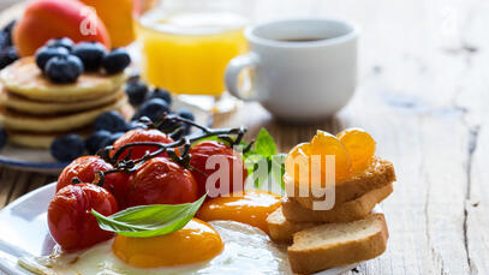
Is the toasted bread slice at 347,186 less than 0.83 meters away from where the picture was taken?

Yes

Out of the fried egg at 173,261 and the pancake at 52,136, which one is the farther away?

The pancake is deeper.

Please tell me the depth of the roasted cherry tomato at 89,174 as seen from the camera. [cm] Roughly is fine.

About 58 centimeters.

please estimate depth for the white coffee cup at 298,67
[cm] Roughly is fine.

It's 76 centimeters away.

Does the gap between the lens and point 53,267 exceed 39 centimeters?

Yes

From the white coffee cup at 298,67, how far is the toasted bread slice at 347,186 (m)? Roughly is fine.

Just about 0.22 meters.

